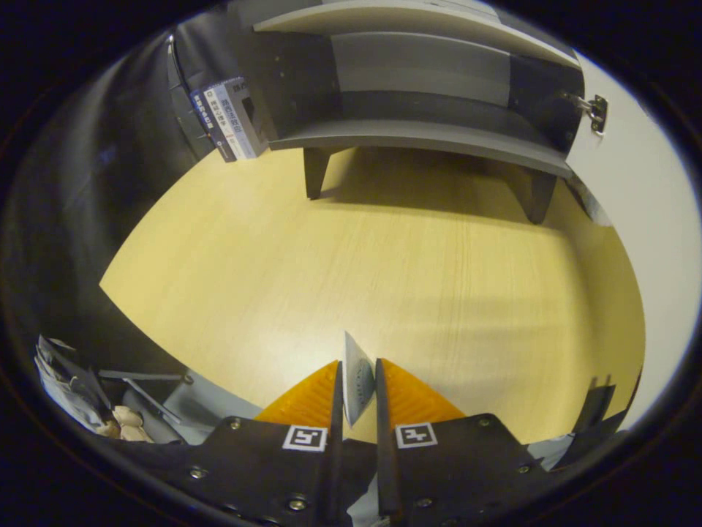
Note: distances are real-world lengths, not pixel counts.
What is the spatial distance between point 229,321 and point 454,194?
13.92 inches

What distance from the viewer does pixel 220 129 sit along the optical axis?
40.6 centimetres

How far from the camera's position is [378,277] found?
25.2 centimetres

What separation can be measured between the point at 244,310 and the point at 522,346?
11.98 inches

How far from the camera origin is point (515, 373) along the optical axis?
6.57 inches

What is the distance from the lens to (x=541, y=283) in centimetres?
21.4

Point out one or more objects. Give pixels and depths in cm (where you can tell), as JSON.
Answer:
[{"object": "grey cabinet", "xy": [413, 88]}, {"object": "metal hinge", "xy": [594, 111]}, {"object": "wooden tabletop", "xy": [369, 271], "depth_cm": 25.9}, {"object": "white door", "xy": [640, 190]}]

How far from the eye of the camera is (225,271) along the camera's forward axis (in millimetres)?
292

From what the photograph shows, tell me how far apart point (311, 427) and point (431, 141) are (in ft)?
0.857

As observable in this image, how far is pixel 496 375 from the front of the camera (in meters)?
0.171

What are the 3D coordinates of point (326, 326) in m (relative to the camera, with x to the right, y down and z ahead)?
(-0.025, 0.071, 0.229)

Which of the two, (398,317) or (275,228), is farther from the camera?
(275,228)

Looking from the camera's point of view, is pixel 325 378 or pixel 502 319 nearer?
pixel 325 378

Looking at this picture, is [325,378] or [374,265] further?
[374,265]

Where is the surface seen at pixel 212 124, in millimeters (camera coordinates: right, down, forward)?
(-317, -366, 385)

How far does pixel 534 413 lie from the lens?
13.5 cm

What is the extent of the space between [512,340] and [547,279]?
0.340ft

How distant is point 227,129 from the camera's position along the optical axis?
406 millimetres
